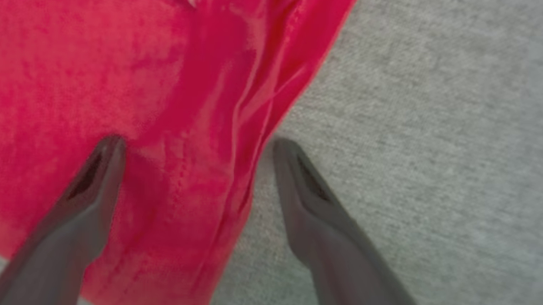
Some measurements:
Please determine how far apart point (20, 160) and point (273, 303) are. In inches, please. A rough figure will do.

3 inches

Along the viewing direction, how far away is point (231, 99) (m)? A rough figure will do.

0.09 metres

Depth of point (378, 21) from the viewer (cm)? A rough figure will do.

9 centimetres

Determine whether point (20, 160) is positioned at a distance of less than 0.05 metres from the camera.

No

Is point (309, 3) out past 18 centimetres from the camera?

No

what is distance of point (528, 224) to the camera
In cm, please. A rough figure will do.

11 centimetres

